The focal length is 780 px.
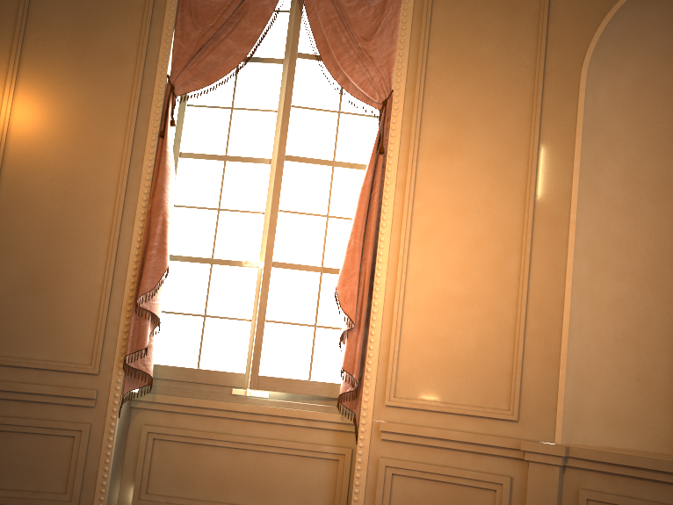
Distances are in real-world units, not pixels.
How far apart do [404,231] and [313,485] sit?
149 centimetres

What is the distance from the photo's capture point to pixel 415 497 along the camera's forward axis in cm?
386

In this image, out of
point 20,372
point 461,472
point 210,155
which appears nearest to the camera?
point 461,472

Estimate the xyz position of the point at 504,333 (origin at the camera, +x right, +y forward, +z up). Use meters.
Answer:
(0.83, 3.80, -0.40)

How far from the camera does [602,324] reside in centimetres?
377

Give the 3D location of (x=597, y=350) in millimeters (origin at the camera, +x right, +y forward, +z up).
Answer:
(1268, 3739, -479)

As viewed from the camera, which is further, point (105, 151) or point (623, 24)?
point (105, 151)

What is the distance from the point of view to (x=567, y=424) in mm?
3590

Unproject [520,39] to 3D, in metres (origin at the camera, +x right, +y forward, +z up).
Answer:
(0.96, 4.06, 1.11)

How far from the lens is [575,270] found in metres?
3.69

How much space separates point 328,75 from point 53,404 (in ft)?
7.71

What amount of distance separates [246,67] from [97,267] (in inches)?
58.5

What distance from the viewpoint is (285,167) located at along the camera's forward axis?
14.8ft

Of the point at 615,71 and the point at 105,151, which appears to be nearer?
the point at 615,71

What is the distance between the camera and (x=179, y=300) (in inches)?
179

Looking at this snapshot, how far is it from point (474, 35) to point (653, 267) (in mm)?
1539

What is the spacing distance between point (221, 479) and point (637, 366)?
2.31m

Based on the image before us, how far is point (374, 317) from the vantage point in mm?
4106

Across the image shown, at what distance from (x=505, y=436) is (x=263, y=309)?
149 cm

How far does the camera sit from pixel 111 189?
4.39 m

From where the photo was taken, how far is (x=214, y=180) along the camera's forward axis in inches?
183

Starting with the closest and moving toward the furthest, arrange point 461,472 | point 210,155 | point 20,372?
1. point 461,472
2. point 20,372
3. point 210,155

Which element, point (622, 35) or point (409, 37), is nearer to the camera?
point (622, 35)
